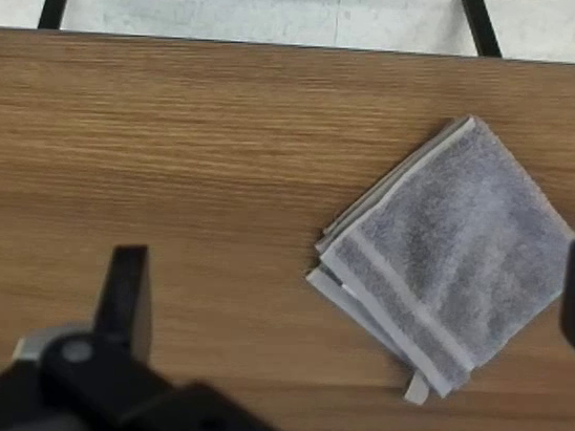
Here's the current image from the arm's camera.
Compare the depth of the point at (563, 188) and the point at (404, 7); which is closer to the camera?
Answer:
point at (563, 188)
The point at (67, 150) vs the point at (136, 370), which is nearer the lens?
Answer:
point at (136, 370)
In this photo, does the point at (420, 301) lie less than 10 in from the point the shot was taken from?
Answer:
No
Find the depth of the point at (218, 315). I need it in inches. Number only.
Answer:
24.9
Tell me the distance from the viewpoint to the point at (212, 325). I need it in inches. Number only.
Answer:
25.0
